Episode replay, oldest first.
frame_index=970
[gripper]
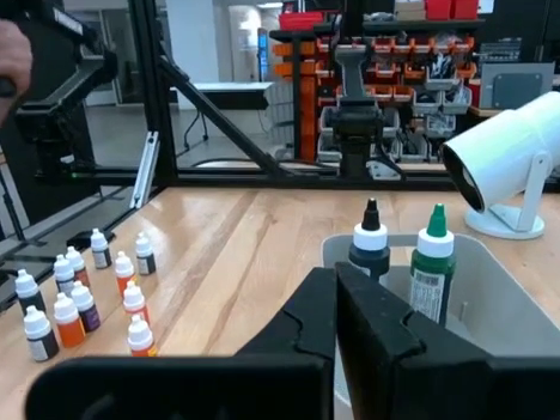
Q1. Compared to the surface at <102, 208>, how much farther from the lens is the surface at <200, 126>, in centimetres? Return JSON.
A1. {"value_cm": 197.6}

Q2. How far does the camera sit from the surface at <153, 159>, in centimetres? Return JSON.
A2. {"value_cm": 70.6}

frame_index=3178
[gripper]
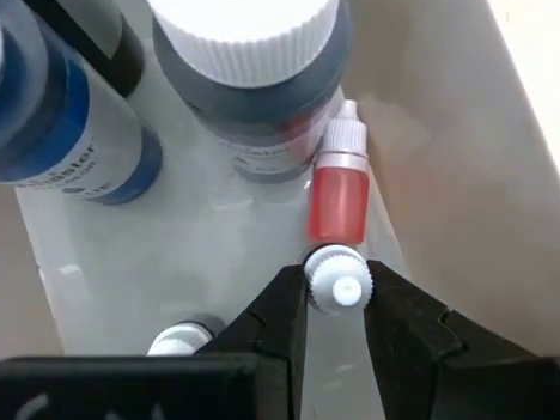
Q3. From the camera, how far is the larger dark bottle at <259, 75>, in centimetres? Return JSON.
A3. {"value_cm": 5.9}

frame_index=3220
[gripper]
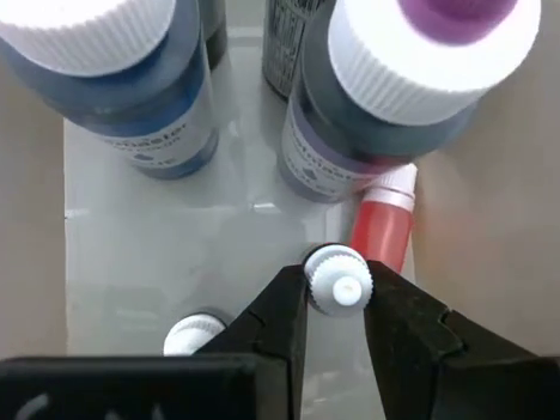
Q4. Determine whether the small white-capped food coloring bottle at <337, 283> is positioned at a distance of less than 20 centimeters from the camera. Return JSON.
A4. {"value": true}

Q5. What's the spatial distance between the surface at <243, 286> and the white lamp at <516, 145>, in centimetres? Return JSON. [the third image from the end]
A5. {"value_cm": 36.8}

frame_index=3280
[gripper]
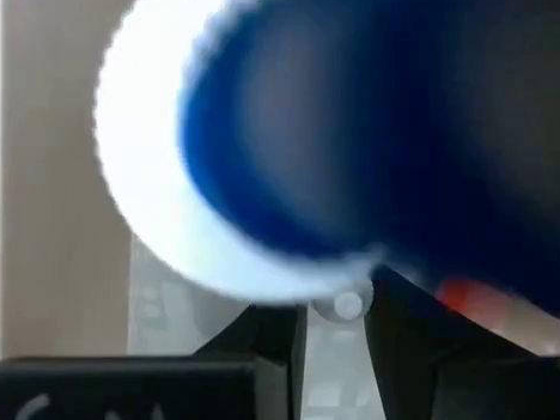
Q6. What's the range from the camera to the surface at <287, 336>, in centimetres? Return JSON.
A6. {"value_cm": 6.5}

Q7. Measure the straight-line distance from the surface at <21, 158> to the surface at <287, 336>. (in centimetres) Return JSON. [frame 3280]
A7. {"value_cm": 9.3}

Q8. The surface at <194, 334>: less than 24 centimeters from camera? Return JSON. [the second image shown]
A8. {"value": true}

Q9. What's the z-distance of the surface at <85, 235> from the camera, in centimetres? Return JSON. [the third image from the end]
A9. {"value_cm": 14.2}

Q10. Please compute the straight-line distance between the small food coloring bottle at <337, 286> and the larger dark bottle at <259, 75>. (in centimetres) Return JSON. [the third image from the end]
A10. {"value_cm": 4.7}

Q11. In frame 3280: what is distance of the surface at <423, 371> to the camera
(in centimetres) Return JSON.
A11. {"value_cm": 6.3}

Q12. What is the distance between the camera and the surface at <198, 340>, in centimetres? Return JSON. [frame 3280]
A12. {"value_cm": 12.1}

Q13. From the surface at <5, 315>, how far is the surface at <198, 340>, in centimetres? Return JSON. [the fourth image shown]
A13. {"value_cm": 5.6}

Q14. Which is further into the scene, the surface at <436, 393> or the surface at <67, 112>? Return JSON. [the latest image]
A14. {"value": "surface at <67, 112>"}

